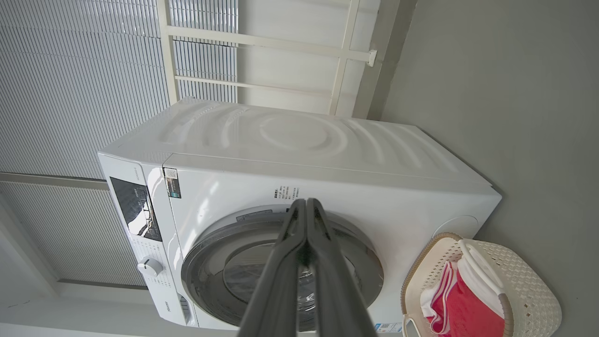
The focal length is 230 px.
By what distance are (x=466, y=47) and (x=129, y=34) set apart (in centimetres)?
153.7

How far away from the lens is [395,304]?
2.100 feet

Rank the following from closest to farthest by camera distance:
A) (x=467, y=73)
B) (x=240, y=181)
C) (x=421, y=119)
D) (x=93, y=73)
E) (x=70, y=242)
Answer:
(x=240, y=181), (x=467, y=73), (x=421, y=119), (x=93, y=73), (x=70, y=242)

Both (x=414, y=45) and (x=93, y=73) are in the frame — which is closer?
(x=414, y=45)

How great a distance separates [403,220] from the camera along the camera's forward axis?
487 millimetres

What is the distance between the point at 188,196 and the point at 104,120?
1.43 metres

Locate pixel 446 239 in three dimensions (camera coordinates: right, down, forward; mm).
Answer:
(316, 107, 489)

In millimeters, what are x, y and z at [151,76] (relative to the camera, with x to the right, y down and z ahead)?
(-833, -640, 1269)

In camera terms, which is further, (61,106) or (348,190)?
(61,106)

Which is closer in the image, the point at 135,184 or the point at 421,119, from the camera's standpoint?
the point at 135,184

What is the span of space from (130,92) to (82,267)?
1.65 metres

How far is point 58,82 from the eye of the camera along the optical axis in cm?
125.9

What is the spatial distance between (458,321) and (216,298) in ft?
1.82

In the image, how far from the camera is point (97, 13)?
111.8cm

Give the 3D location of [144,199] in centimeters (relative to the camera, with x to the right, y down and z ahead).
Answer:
(-30.6, 2.0, 45.2)

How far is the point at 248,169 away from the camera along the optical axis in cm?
45.4

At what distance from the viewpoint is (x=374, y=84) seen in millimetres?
1110

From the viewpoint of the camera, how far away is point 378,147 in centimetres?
62.4

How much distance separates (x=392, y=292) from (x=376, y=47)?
102.9cm

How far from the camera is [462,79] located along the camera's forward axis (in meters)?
0.64

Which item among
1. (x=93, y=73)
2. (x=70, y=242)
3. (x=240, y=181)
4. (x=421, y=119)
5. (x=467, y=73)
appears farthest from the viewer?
(x=70, y=242)

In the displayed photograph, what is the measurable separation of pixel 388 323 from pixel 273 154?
610 millimetres

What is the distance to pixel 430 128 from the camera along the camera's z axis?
0.77 metres
